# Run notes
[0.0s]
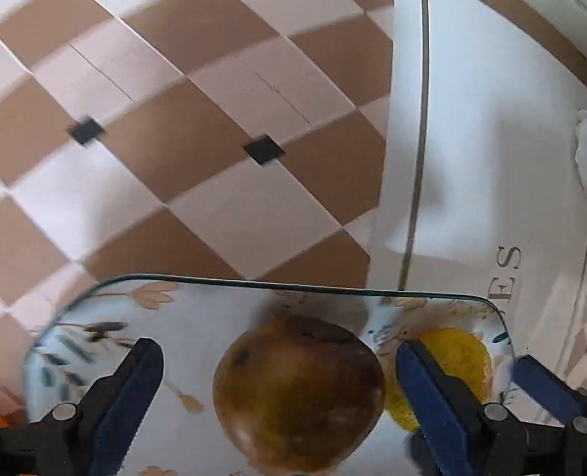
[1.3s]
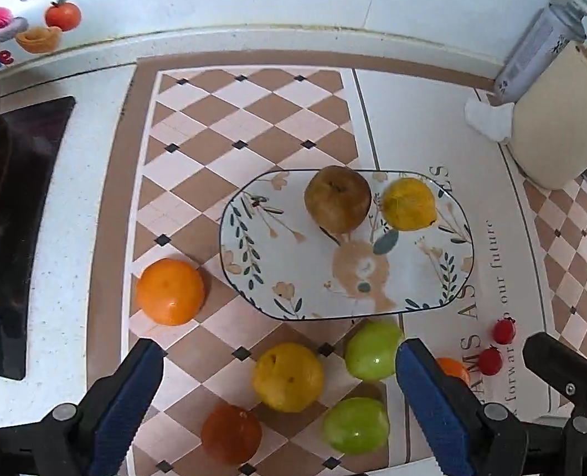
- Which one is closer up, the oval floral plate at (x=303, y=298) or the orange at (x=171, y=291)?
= orange
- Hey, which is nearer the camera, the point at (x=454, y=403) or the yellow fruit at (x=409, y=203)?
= point at (x=454, y=403)
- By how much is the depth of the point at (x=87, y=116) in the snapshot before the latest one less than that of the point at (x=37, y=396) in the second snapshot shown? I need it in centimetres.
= 14.1
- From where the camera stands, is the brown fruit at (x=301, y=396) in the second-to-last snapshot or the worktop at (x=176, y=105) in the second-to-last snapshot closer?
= brown fruit
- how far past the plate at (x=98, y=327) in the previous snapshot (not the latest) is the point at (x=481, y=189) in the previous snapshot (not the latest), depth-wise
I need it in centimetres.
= 7.1
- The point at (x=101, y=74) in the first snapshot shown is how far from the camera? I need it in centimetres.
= 12.6
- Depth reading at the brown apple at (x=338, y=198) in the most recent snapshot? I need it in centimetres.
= 31.4
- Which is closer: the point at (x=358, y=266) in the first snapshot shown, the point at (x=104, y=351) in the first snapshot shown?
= point at (x=104, y=351) in the first snapshot shown
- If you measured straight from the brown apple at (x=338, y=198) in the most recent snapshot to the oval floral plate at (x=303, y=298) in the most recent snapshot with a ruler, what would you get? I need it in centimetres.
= 10.4
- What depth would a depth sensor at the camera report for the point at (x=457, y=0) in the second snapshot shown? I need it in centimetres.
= 37.4
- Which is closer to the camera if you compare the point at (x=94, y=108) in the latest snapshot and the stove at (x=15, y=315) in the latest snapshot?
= stove at (x=15, y=315) in the latest snapshot
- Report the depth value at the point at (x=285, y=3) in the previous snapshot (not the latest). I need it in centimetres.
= 14.5
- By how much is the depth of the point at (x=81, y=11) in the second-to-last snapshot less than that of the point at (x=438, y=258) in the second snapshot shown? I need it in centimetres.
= 24.7
